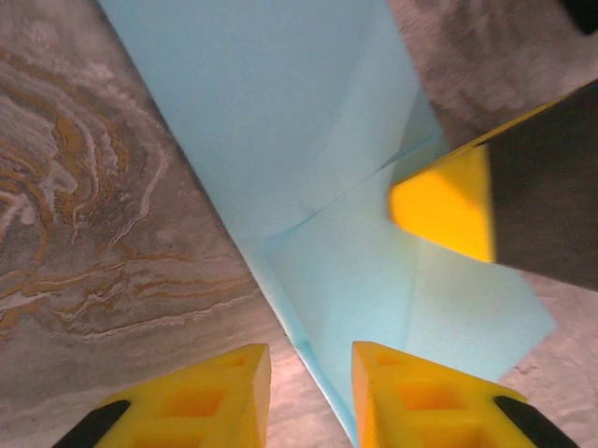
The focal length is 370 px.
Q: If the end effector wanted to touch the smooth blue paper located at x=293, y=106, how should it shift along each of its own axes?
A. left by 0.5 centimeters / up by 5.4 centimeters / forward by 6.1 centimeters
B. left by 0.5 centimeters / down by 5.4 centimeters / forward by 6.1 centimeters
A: A. left by 0.5 centimeters / up by 5.4 centimeters / forward by 6.1 centimeters
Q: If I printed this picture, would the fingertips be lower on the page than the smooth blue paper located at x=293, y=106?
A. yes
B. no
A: A. yes
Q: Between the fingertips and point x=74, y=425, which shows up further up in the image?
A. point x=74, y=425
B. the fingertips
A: B. the fingertips
